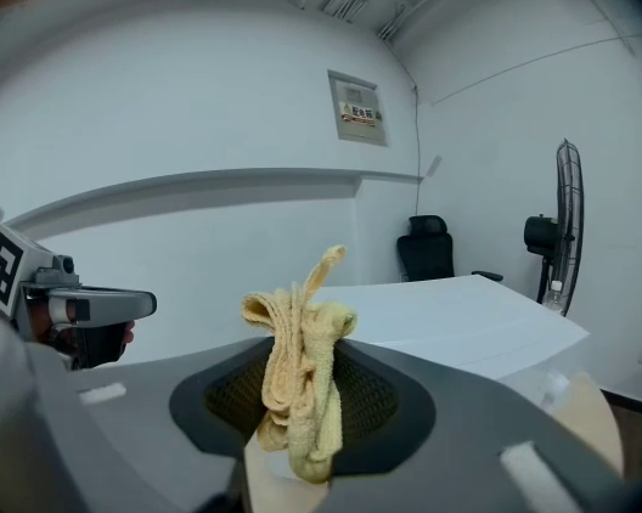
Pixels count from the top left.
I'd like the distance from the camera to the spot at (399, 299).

0.32 m.

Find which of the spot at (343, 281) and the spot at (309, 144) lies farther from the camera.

It's the spot at (343, 281).

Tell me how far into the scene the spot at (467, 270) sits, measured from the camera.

Estimated at 1.23 m.

